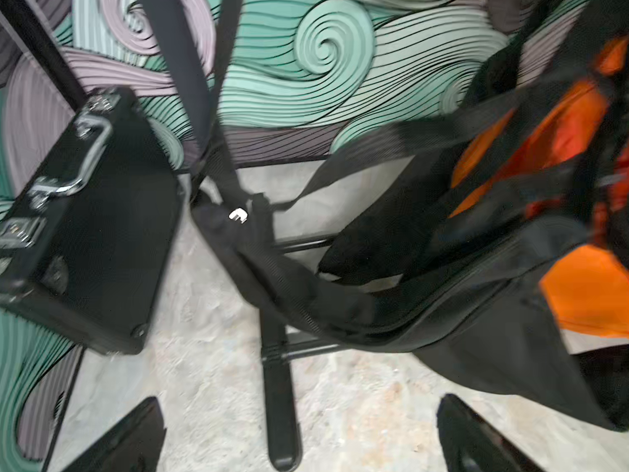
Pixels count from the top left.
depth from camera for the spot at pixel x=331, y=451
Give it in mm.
333 millimeters
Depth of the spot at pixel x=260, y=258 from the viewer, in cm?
23.1 centimeters
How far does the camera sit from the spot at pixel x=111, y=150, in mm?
328 millimeters
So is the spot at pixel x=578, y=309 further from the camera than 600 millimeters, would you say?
no
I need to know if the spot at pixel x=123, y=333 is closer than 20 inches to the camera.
yes
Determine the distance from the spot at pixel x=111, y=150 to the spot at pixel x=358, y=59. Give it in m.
0.418 meters
